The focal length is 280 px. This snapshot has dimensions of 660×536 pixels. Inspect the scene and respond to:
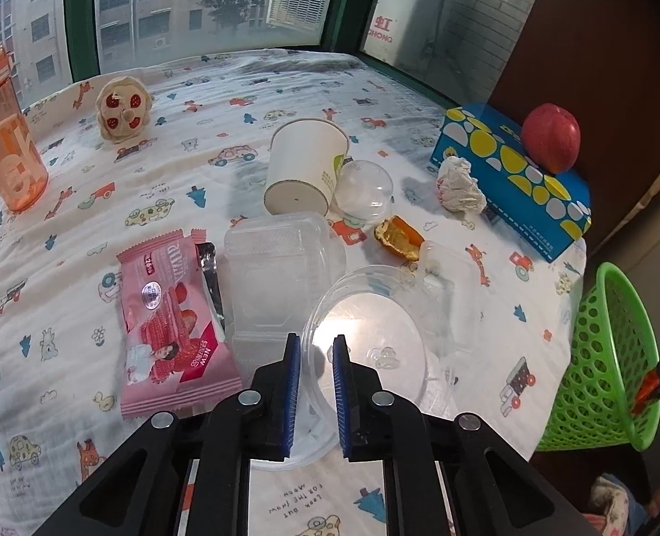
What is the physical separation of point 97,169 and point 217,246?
211 millimetres

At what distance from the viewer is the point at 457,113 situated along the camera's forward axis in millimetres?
287

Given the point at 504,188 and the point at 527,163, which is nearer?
the point at 527,163

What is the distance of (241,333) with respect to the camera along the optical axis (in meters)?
0.145

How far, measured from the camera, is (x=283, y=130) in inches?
9.47

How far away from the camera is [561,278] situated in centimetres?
28.0

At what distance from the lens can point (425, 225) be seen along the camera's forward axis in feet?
0.915

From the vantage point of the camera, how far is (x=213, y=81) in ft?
1.325

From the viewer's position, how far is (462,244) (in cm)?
27.4

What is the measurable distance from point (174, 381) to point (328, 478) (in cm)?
10.7

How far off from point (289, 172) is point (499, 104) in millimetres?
406

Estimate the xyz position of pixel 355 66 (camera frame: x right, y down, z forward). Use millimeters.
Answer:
(66, -486, 561)

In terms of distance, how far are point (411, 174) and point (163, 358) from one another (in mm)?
320

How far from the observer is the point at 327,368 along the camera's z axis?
4.94 inches

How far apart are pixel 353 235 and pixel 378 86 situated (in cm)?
44.1

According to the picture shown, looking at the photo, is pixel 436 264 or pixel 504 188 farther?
pixel 504 188

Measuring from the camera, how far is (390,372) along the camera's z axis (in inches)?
5.63

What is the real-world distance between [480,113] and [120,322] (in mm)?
467

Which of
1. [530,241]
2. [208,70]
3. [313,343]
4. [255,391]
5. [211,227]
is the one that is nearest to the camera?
[255,391]

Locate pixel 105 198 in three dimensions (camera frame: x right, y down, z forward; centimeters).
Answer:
(-22.7, -7.2, 21.6)

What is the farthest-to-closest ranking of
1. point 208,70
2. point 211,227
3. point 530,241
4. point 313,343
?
point 208,70, point 530,241, point 211,227, point 313,343

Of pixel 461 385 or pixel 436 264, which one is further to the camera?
pixel 436 264

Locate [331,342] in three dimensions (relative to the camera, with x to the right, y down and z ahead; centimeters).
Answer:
(0.1, 3.5, 13.1)
